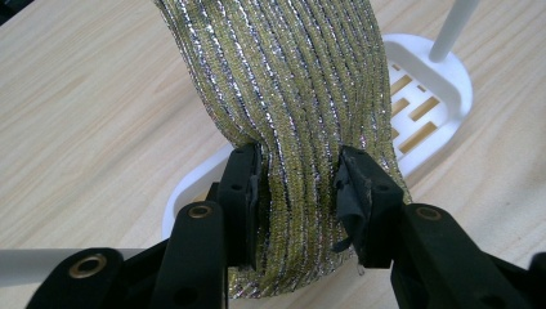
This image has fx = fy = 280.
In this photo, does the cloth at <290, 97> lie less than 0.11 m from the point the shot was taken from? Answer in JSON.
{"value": true}

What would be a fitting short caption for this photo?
Gripper holding sparkly ribbed fabric

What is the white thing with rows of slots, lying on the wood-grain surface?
A slotted plastic rack or base

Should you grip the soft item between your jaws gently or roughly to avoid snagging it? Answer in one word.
Gently

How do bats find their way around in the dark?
Most bats use echolocation, making high-pitched sounds and listening for the echoes.

